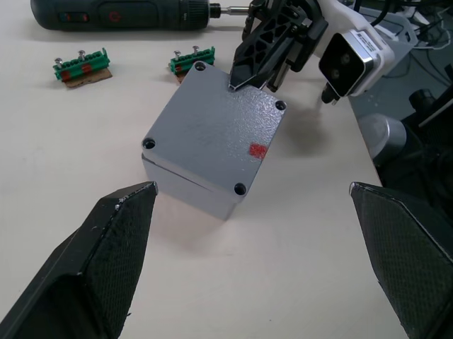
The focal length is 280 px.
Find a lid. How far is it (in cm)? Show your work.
Pixel: (212, 121)
Edge pixels: (166, 106), (264, 155)
Span in the image = sqrt((264 - 166)**2 + (155 - 106)**2) = 110 px
Real span ~ 6.8 cm
Depth = focal length * real span / span in the image = 280 * 6.8 / 110 = 17.3 cm
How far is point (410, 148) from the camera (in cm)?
38.7
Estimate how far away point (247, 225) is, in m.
0.213
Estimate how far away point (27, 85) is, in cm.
24.5
